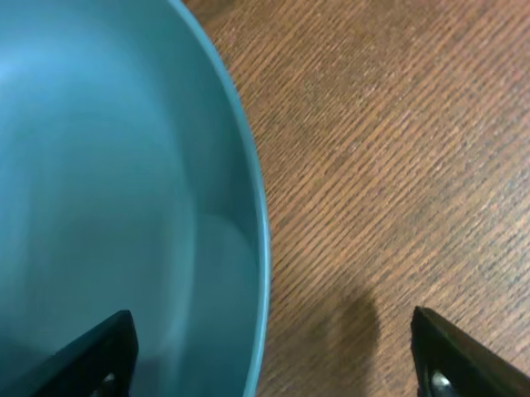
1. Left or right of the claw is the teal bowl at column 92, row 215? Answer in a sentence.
Compared with the jaws, the teal bowl at column 92, row 215 is off to the left.
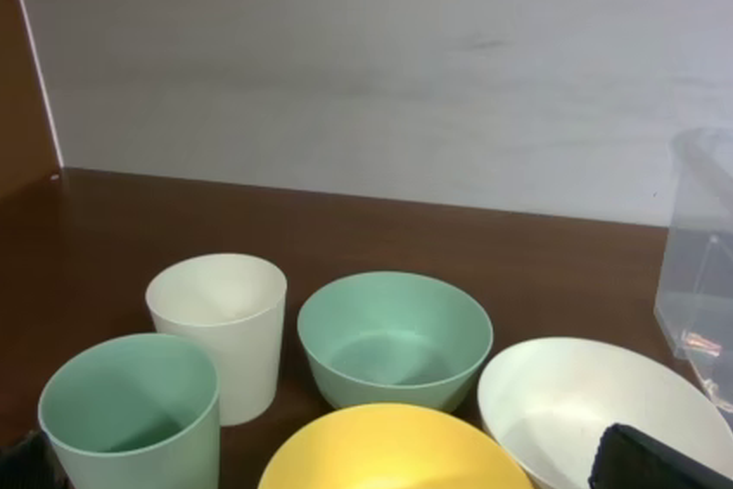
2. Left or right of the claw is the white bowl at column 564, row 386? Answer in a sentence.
Compared with the jaws, the white bowl at column 564, row 386 is off to the right.
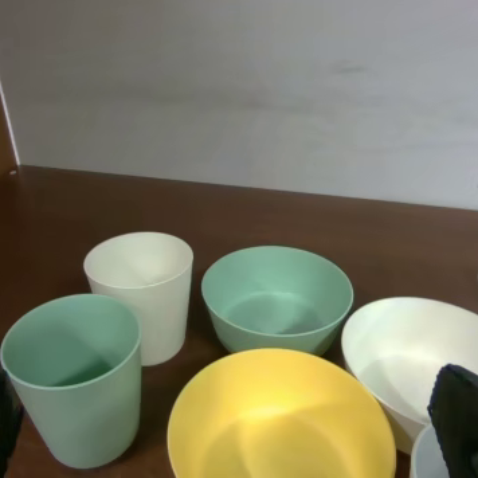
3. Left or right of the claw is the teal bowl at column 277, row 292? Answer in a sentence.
Compared with the jaws, the teal bowl at column 277, row 292 is off to the right.
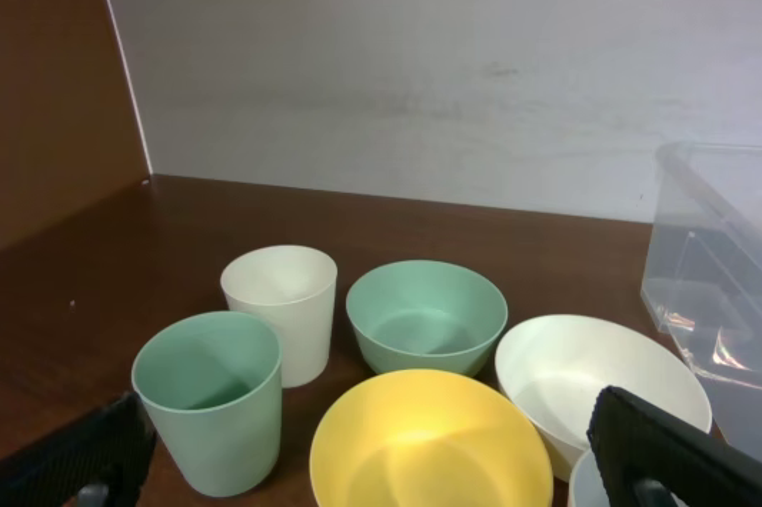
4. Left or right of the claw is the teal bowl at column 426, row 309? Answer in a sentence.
Compared with the jaws, the teal bowl at column 426, row 309 is off to the right.
